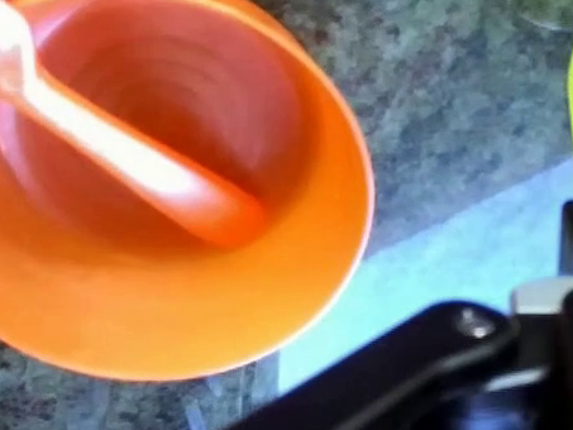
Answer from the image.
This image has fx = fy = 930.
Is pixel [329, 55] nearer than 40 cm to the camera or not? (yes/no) yes
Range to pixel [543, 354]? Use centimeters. approximately 12.1 cm
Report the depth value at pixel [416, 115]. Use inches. approximately 11.3 in
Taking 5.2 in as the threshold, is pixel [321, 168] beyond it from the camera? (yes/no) yes
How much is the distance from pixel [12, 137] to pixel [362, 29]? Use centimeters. approximately 10.7 cm
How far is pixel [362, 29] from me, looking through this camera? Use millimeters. approximately 274 mm
